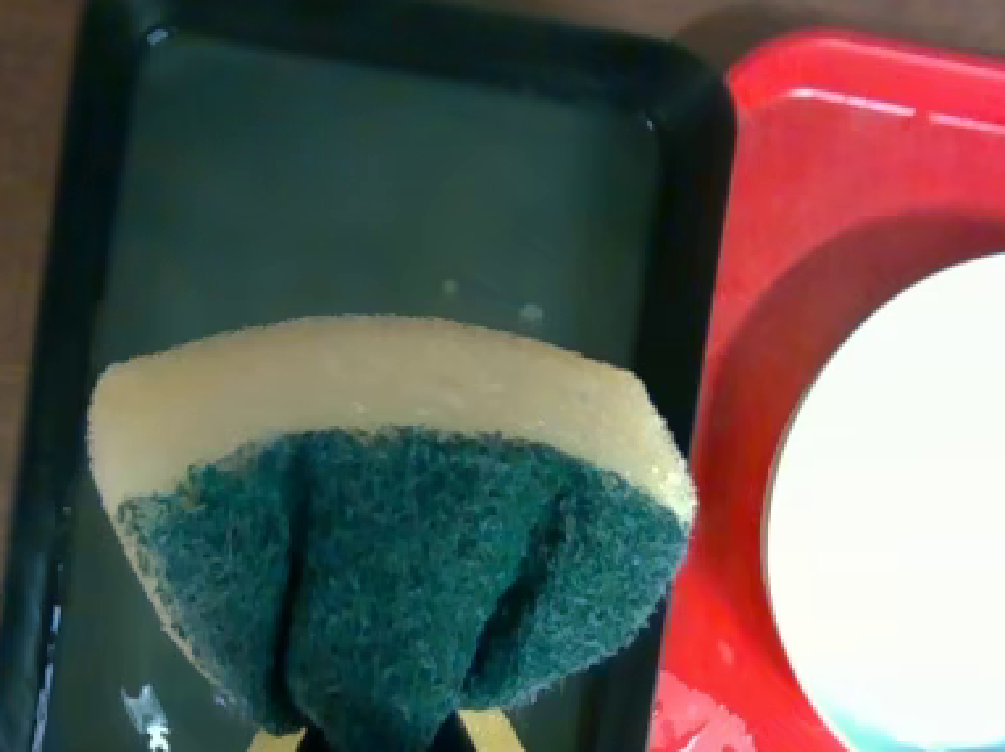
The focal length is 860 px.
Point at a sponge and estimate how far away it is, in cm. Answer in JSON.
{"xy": [395, 485], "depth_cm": 7.0}
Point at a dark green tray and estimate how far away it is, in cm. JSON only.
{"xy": [353, 148], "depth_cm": 27.4}
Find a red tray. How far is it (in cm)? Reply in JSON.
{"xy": [927, 159], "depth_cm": 29.6}
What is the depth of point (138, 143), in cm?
26.7
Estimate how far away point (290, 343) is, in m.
0.08
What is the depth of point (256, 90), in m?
0.27
